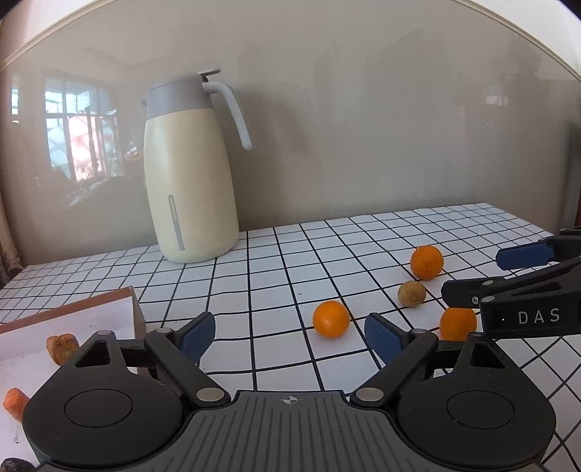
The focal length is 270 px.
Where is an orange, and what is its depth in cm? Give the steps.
Location: (331, 320)
Edges: (318, 306), (344, 332)
Size in pixels = sqrt((344 - 318)^2 + (332 - 306)^2) = 37 px
Real size: about 3.1 cm
Depth = focal length * real size / size in pixels = 270 * 3.1 / 37 = 22.6 cm
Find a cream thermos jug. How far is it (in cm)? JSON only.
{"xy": [188, 179], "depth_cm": 33.6}
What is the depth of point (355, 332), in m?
0.228
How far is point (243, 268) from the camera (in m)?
0.356
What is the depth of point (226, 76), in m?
0.404
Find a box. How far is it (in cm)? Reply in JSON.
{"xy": [104, 307], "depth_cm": 22.6}
